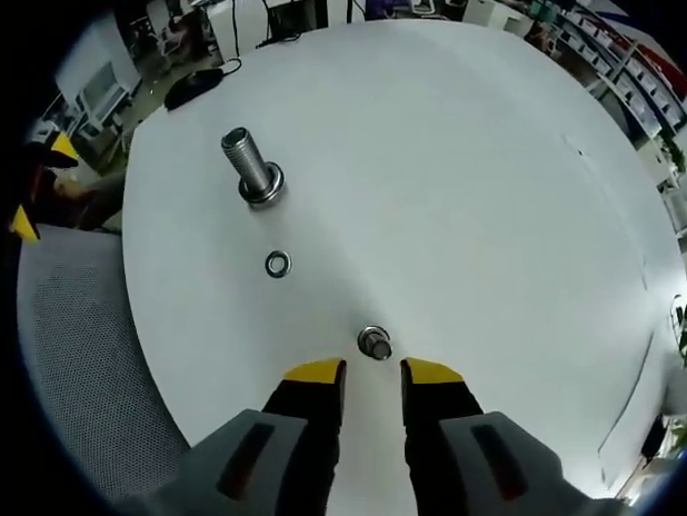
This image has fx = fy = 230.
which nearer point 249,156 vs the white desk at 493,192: Point 249,156
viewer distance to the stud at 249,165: 13cm
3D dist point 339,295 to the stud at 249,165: 10cm
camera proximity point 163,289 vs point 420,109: Point 163,289
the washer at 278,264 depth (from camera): 16cm
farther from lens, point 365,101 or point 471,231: Point 365,101
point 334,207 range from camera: 17cm
